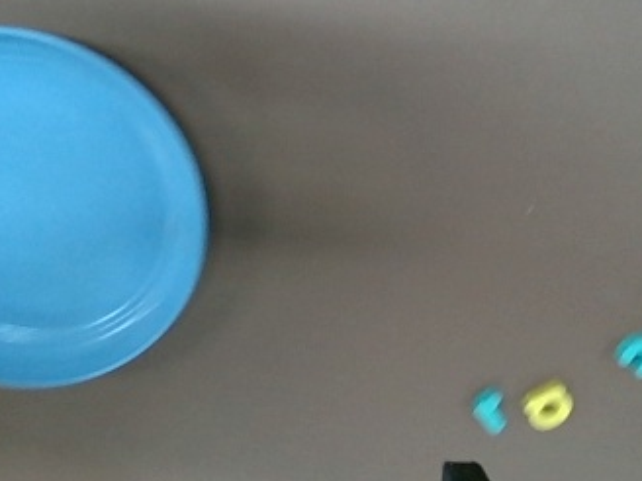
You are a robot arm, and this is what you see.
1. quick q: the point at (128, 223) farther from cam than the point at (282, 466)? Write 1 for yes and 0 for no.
0
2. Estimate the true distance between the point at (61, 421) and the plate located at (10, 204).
144 mm
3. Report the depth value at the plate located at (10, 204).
391 mm
